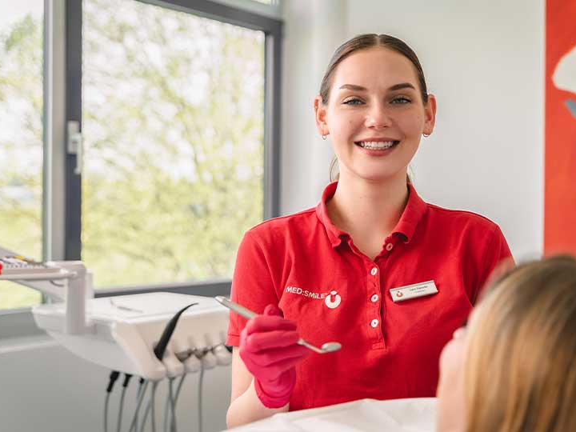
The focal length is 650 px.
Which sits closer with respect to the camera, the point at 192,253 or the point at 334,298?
the point at 334,298

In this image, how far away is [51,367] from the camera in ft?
6.39

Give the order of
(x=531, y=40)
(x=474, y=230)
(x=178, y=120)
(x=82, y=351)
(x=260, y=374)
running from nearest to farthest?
(x=260, y=374), (x=474, y=230), (x=82, y=351), (x=531, y=40), (x=178, y=120)

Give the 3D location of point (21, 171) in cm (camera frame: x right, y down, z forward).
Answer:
(-88, -15, 216)

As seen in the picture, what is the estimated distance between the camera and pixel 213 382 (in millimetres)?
2327

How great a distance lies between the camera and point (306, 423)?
87 centimetres

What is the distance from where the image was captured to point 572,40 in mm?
2127

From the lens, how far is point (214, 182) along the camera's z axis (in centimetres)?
283

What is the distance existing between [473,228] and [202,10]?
6.07 feet

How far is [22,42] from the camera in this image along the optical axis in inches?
84.6

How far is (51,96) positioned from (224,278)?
106 cm

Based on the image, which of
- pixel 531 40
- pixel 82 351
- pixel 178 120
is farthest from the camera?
pixel 178 120

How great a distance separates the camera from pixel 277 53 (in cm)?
307

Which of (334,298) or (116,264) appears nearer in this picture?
(334,298)

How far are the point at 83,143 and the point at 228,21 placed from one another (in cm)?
95

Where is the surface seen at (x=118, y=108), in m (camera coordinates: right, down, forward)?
(-0.64, -0.41, 2.46)

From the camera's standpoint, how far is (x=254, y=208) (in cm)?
302

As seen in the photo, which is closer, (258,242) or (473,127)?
(258,242)

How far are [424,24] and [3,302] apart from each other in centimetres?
188

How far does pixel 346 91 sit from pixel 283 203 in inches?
71.2

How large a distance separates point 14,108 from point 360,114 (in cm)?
134

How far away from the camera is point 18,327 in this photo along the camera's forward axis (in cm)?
208

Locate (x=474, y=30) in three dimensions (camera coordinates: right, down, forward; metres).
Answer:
(0.71, -0.71, 2.46)
